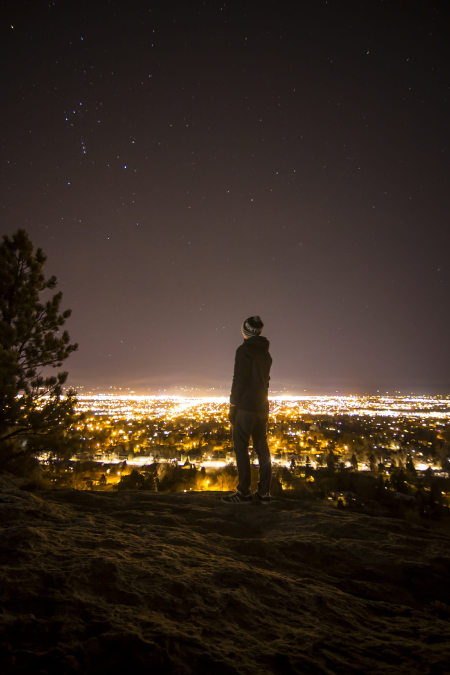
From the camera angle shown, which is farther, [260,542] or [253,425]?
[253,425]

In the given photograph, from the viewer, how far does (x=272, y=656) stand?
43.3 inches

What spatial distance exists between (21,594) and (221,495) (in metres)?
4.27

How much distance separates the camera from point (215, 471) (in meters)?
17.0

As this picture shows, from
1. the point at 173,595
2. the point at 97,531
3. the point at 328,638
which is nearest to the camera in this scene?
the point at 328,638

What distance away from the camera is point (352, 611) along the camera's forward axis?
160 centimetres

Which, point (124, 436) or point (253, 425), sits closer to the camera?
point (253, 425)

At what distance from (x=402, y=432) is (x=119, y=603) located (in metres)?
52.3

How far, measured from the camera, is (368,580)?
2164 millimetres

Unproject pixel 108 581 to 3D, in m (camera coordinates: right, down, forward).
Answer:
(-0.66, 1.39, 1.57)

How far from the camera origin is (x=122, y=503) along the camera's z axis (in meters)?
3.91

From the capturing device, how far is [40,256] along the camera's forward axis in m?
7.68

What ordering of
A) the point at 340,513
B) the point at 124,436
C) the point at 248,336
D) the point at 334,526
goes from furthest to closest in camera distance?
the point at 124,436
the point at 248,336
the point at 340,513
the point at 334,526

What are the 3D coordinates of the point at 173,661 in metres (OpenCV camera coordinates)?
(-0.19, 1.19, 1.01)

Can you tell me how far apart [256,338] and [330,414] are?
251 ft

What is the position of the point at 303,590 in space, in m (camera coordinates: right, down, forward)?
(0.49, 1.60, 1.75)

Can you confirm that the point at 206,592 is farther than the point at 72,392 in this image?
No

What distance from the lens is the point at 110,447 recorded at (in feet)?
80.0

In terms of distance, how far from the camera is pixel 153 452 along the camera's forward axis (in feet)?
78.1

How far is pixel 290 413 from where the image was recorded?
68750 mm

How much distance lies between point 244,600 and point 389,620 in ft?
2.77

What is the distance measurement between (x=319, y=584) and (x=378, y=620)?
0.47 meters

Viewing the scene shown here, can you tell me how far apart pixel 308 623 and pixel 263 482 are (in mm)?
3639
